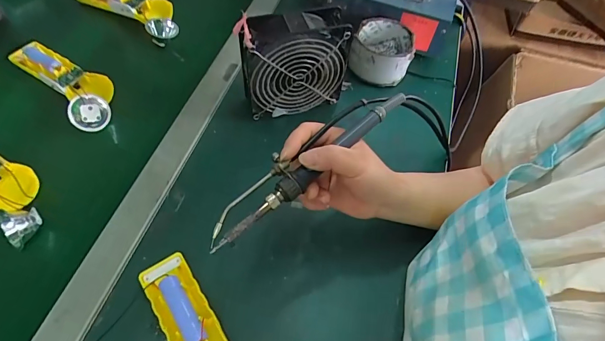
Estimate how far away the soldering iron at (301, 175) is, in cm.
31.6
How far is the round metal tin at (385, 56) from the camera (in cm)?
52.1
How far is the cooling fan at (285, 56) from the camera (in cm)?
44.5
